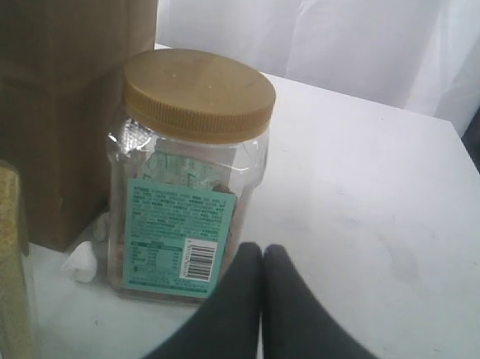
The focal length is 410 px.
Query: How far ahead of the fingertips is the small white scrap at pixel (79,266), measured along the gripper's pointing direction, in centimetres? Roughly is fine.
Result: 15 centimetres
Query: From the wrist cam's point of view, where is the gold-lidded jar at pixel (187,137) relative to the gripper's aim, horizontally and vertically, in centimetres? Roughly is fine.
Result: 4 centimetres to the left; 1 centimetre up
Query: Approach-axis distance from fingertips to the gold-lidded jar at pixel (187,137), please. Report lengths in centimetres. Roughly is fine.
Result: 11 centimetres
Query: left or right of the gripper, the small white scrap at pixel (79,266)?
Result: Left
